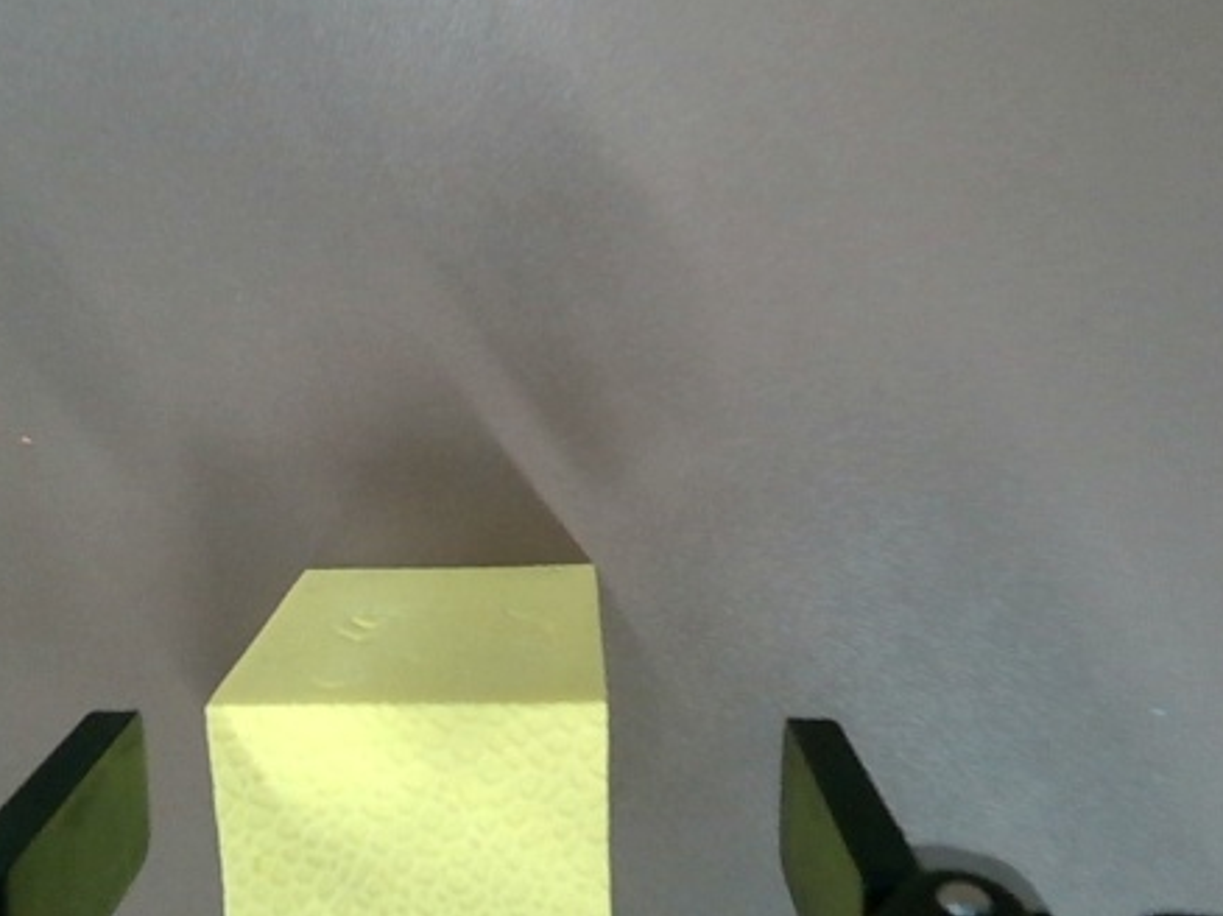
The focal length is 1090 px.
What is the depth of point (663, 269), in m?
0.210
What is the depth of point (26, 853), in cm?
11.6
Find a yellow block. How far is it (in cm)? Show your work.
Pixel: (406, 733)
Edge pixels: (220, 802), (605, 796)
Span in the image = sqrt((605 - 220)^2 + (802 - 796)^2) = 385 px
Actual span ≈ 5.9 cm
Distance from the camera = focal length * actual span / span in the image = 1090 * 5.9 / 385 = 16.7 cm
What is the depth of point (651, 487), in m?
0.217
